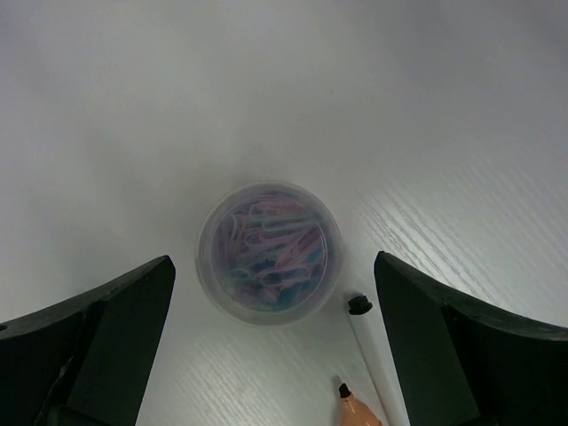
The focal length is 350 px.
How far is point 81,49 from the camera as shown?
0.203 metres

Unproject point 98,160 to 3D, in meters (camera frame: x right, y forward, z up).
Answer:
(-0.107, 0.200, 0.032)

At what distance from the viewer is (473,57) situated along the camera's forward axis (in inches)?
7.36

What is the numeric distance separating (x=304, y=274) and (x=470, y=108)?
13.1 cm

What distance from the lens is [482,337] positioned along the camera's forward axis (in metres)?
0.067

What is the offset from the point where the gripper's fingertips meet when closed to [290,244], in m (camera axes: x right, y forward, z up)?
(0.007, -0.009, 0.008)

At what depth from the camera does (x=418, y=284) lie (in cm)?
10.5

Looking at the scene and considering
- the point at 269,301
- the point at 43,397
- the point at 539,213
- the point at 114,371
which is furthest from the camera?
the point at 539,213

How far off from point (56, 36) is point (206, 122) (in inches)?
4.14

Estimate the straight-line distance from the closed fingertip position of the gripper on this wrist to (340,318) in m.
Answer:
0.063

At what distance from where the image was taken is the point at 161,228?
0.196m

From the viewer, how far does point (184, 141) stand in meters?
0.197

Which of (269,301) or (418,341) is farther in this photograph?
(269,301)

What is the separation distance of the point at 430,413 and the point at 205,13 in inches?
8.47

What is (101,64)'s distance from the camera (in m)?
0.201

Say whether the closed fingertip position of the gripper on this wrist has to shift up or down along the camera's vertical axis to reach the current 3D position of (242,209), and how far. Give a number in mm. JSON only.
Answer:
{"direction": "up", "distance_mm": 22}

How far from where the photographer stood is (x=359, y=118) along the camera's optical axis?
0.190 metres

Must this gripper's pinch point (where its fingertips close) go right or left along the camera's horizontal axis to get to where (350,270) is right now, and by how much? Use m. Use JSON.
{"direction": "right", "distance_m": 0.040}

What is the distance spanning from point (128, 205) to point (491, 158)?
201 mm

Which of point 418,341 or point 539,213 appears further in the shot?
point 539,213

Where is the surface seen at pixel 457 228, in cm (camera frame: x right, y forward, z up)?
(9.1, 18.5, -0.7)

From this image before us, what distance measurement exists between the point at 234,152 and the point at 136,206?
0.209 ft

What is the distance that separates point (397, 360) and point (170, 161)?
0.152 metres

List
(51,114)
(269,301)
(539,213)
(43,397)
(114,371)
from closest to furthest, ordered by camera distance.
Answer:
(43,397), (114,371), (269,301), (539,213), (51,114)

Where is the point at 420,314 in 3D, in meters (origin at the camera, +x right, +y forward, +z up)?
(0.038, 0.098, -0.028)

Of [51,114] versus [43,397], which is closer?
[43,397]

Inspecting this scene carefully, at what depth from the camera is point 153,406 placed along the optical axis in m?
0.194
